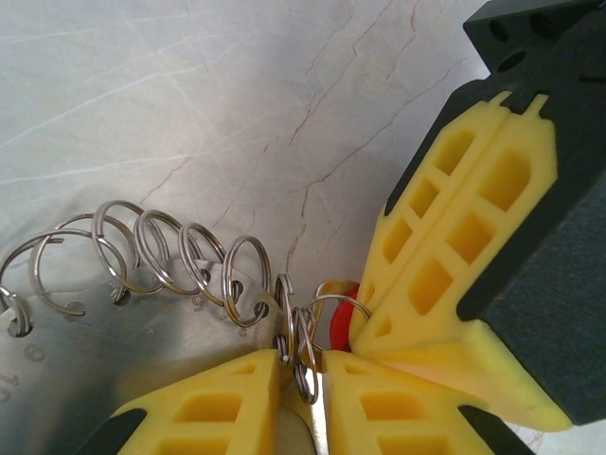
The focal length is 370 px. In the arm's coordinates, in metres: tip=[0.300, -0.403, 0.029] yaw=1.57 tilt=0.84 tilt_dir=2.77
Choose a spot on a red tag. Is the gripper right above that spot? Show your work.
Red tag: at (342, 318)
Going straight down, the gripper lands at: (300, 369)
Gap right in the picture ~ 0.009 m
Gap up in the picture ~ 0.012 m
Picture right, in the arm's axes = (cos(yaw), sin(yaw)) = (cos(1.57), sin(1.57)) = (0.001, 1.000)
Picture up, in the arm's axes = (-sin(yaw), cos(yaw)) = (-1.000, 0.001)
Move = gap right * picture right + gap up * picture up = 0.009 * (0.001, 1.000) + 0.012 * (-1.000, 0.001) = (-0.012, 0.009) m
New position = tip + move = (0.300, -0.403) + (-0.012, 0.009) = (0.288, -0.394) m
Distance to move = sqrt((-0.012)**2 + 0.009**2) = 0.015 m
Lined up (within 0.02 m)? 0.015 < 0.02, so yes
